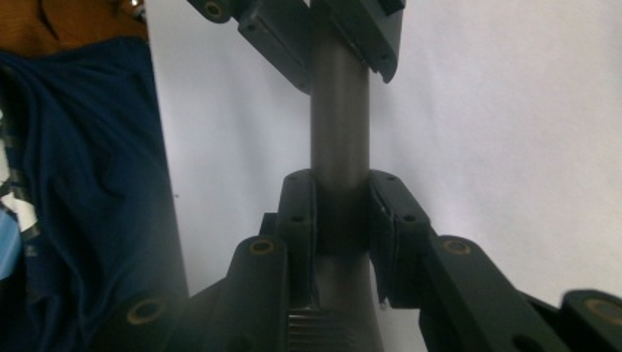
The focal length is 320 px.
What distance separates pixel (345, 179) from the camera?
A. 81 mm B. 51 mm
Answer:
A.
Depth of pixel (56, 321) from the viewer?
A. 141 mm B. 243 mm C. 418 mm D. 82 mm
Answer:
B.
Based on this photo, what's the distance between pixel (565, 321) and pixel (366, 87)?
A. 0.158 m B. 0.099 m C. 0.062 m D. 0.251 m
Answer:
C.
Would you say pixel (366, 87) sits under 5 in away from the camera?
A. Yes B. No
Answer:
A.
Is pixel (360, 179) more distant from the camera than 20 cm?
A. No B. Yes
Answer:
A.
